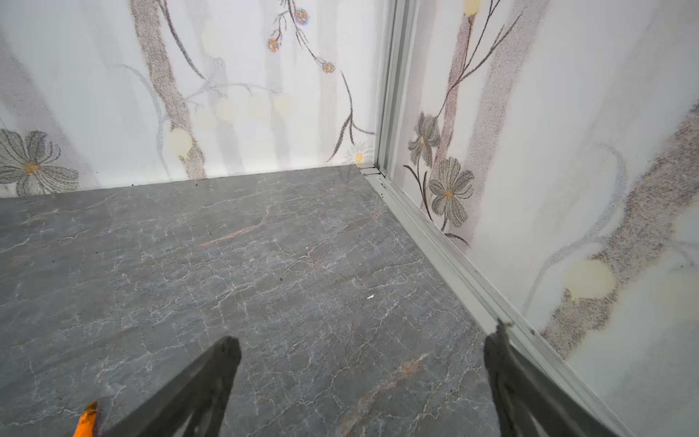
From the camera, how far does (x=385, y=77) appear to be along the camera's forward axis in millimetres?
496

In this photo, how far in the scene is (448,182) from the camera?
40.2cm

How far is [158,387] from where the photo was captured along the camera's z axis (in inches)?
7.42

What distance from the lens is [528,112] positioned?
0.27 metres

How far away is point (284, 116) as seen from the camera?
480 millimetres

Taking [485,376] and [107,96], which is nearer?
[485,376]

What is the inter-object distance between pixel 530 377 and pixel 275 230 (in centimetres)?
31.8

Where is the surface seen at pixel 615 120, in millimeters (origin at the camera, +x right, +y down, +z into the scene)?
(217, -70, 208)

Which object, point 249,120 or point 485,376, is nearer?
point 485,376

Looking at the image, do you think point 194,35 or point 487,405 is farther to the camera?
point 194,35

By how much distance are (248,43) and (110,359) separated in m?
0.43

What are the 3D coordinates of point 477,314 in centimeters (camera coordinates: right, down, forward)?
(12.6, 10.5, 26.5)

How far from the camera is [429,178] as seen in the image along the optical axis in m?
0.45

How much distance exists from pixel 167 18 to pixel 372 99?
35.5 centimetres

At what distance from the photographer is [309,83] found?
0.47m

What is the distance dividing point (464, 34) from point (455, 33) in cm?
1.8

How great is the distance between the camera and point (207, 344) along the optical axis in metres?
0.22
